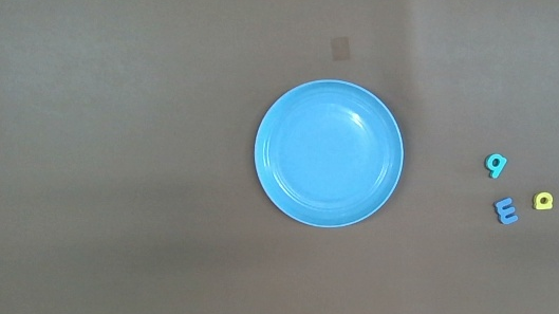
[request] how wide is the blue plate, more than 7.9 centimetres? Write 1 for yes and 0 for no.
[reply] 1
